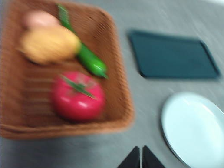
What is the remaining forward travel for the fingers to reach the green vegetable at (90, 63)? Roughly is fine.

27 centimeters

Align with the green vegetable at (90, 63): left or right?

Left

